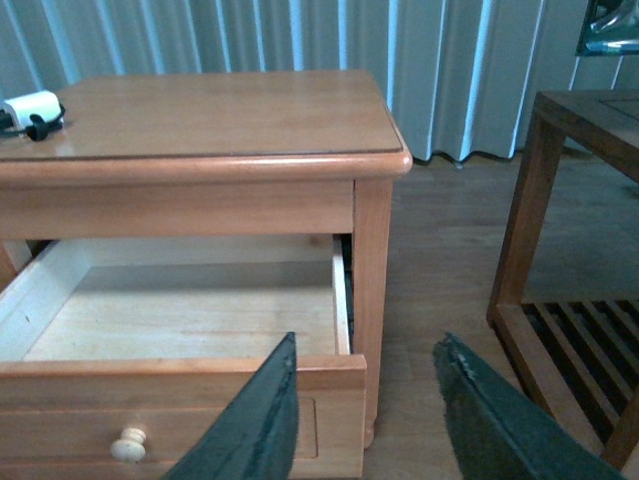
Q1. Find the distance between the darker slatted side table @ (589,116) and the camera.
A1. 56.4 cm.

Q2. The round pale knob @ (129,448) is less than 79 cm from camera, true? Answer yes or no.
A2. Yes.

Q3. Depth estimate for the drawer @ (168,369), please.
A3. 31.4 cm.

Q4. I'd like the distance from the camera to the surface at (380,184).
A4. 42.6 cm.

